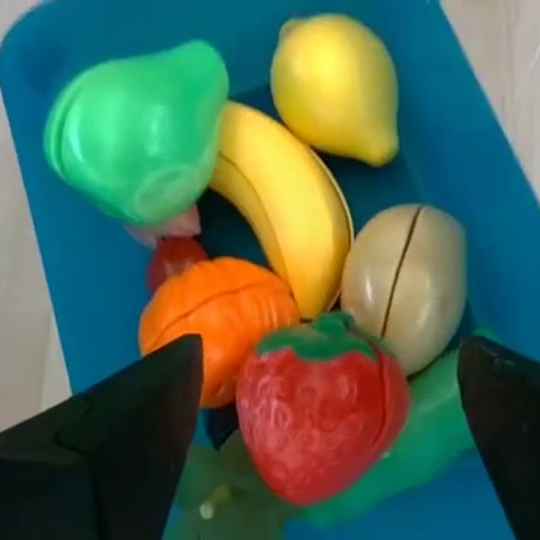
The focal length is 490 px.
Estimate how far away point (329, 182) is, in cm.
16.4
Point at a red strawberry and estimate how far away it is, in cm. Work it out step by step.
Position in the image: (318, 408)
Edge pixels: (254, 466), (376, 344)
Apparent size = √((376 − 254)² + (466 − 344)²) = 173 px
Actual size ≈ 4.2 cm
Depth = focal length × actual size ÷ apparent size = 490 × 4.2 ÷ 173 = 11.9 cm
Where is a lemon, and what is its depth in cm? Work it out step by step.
Position in the image: (333, 86)
Edge pixels: (272, 90), (398, 90)
Apparent size = 398 − 272 = 126 px
Actual size ≈ 4.3 cm
Depth = focal length × actual size ÷ apparent size = 490 × 4.3 ÷ 126 = 16.7 cm
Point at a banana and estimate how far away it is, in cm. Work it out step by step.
Position in the image: (282, 195)
Edge pixels: (250, 226), (328, 170)
Apparent size = √((328 − 250)² + (226 − 170)²) = 96 px
Actual size ≈ 3.2 cm
Depth = focal length × actual size ÷ apparent size = 490 × 3.2 ÷ 96 = 16.3 cm
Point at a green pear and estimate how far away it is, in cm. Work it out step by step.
Position in the image: (138, 134)
Edge pixels: (48, 113), (218, 142)
Apparent size = √((218 − 48)² + (142 − 113)²) = 172 px
Actual size ≈ 4.8 cm
Depth = focal length × actual size ÷ apparent size = 490 × 4.8 ÷ 172 = 13.7 cm
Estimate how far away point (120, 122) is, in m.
0.131
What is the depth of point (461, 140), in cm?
14.2
